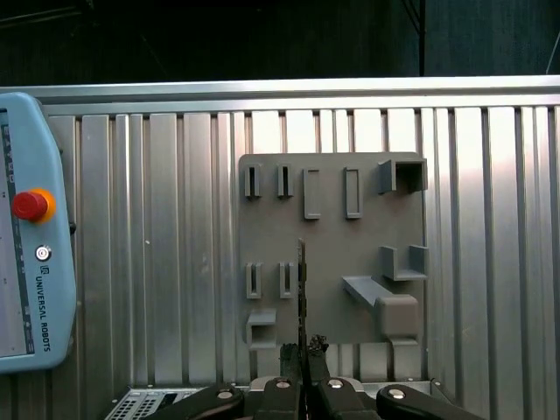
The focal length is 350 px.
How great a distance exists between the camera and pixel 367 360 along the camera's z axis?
39.8 cm

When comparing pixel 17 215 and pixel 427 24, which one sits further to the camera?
pixel 427 24

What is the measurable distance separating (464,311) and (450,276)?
45 millimetres

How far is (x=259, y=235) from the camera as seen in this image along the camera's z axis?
1.296 ft

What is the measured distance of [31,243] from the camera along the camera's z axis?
1.179 ft

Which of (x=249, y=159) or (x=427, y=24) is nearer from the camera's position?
(x=249, y=159)

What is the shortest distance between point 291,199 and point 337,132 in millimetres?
95

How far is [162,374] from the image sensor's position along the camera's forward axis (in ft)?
1.299

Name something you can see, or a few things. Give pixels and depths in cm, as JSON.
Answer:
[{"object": "ribbed table", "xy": [157, 219], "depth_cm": 39.9}]

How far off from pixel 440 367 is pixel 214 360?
26.0 cm

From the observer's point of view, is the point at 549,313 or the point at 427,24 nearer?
the point at 549,313

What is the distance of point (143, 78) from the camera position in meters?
1.236

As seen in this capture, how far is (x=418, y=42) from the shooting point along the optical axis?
1135 mm

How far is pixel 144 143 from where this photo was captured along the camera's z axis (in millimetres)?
404

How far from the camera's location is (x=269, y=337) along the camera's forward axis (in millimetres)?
370

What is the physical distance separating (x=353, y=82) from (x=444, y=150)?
13.3cm

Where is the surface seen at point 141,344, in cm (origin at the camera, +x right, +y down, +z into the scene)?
(-15.8, 15.0, 39.7)

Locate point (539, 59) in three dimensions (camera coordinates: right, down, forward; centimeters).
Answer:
(95.3, -56.5, 125.3)
